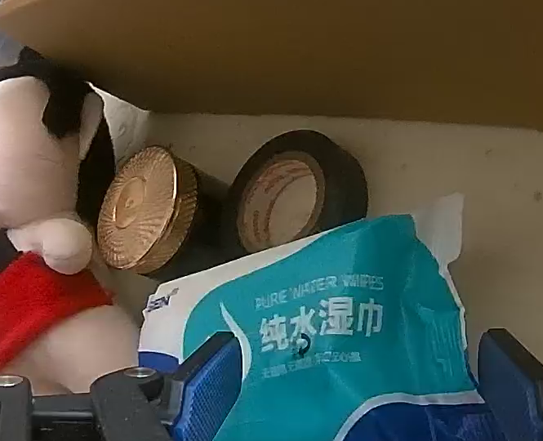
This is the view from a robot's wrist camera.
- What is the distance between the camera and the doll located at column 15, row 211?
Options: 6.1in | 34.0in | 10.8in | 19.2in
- 10.8in
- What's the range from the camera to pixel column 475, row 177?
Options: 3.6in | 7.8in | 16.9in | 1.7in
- 7.8in
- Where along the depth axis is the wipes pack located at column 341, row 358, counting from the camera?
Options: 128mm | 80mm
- 128mm
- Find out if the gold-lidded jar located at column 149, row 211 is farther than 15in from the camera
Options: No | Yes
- No
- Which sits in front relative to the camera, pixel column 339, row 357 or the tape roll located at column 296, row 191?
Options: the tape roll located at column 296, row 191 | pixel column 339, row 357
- pixel column 339, row 357
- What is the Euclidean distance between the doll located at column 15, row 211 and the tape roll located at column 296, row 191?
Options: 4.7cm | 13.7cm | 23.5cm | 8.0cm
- 13.7cm
